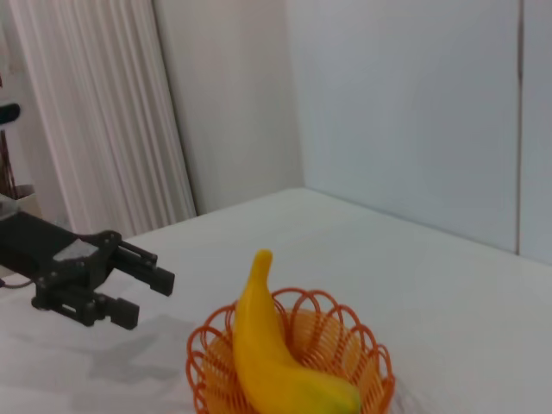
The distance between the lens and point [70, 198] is 123cm.
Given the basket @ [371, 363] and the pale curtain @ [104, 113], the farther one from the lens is the pale curtain.
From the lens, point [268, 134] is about 91cm away.
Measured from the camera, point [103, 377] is 42cm away.
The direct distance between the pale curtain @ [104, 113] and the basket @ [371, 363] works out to 105cm.
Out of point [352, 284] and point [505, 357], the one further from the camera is point [352, 284].
